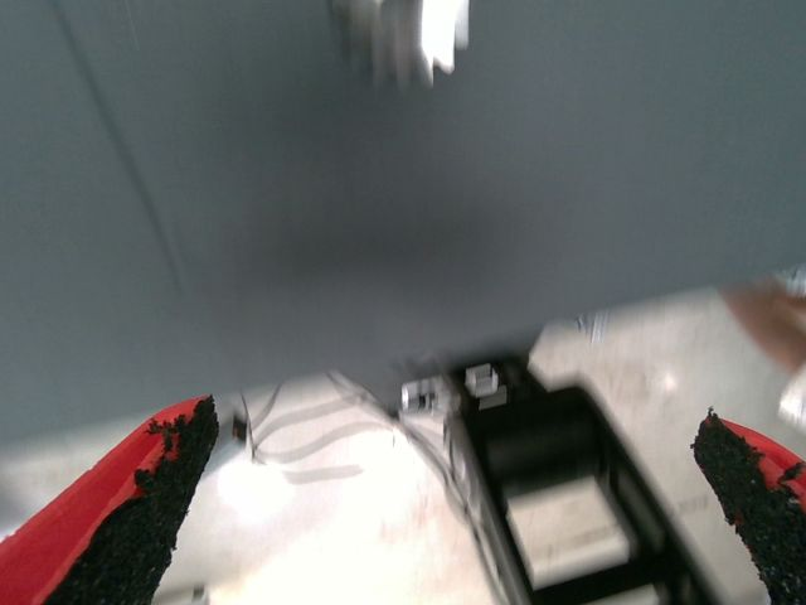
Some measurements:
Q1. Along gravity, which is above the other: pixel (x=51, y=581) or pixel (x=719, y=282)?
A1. pixel (x=51, y=581)

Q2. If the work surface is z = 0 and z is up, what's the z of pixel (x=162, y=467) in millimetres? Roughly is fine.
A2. 139

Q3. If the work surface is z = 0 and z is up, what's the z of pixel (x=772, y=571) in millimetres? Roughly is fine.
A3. 169

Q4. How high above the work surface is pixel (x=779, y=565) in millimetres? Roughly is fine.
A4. 169

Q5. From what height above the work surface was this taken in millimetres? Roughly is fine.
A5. 194

